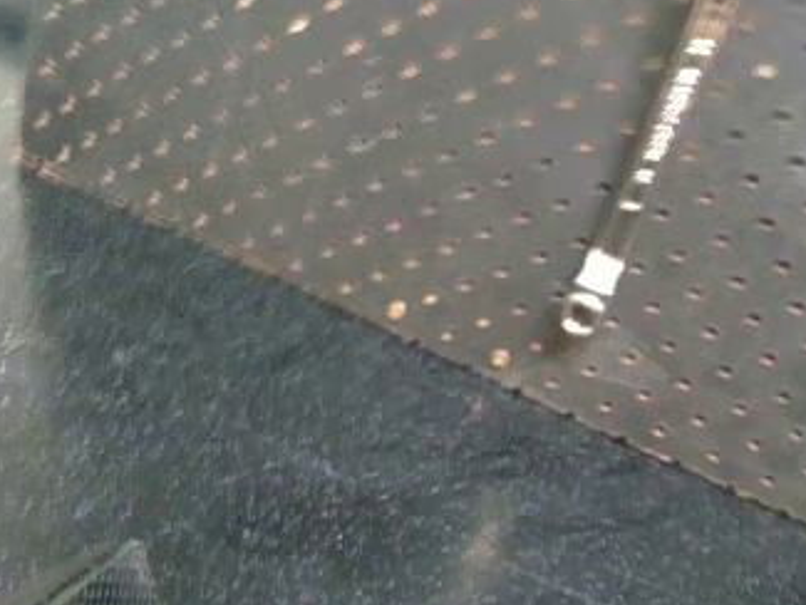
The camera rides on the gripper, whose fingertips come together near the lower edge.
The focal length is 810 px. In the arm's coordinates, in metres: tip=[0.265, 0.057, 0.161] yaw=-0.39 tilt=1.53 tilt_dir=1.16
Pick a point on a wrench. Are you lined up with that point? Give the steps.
Wrench: at (670, 102)
Spot straight below the gripper: below the image
Error right in the image: about 0.042 m
Error up in the image: about 0.239 m
Image right, in the arm's axes = (cos(yaw), sin(yaw)) = (cos(-0.39), sin(-0.39)) = (0.925, -0.380)
Image up, in the arm's axes = (-sin(yaw), cos(yaw)) = (0.380, 0.925)
Move = error right * image right + error up * image up = 0.042 * (0.925, -0.380) + 0.239 * (0.380, 0.925) = (0.130, 0.205) m
Target = tip + move = (0.265, 0.057) + (0.130, 0.205) = (0.395, 0.262) m
Distance to move = sqrt(0.130^2 + 0.205^2) = 0.243 m
Lined up (within 0.02 m)? 0.243 >= 0.02, so no
